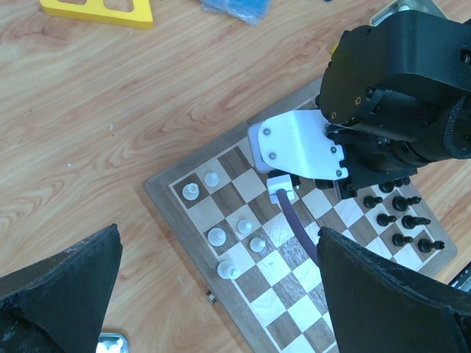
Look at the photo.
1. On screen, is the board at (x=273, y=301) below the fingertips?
yes
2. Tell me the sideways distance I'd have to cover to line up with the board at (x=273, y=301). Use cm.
right: 5.8 centimetres
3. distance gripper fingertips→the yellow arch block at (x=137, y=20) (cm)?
36.4 centimetres
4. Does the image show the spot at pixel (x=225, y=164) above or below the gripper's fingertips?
above
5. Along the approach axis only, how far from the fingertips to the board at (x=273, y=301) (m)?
0.065 metres
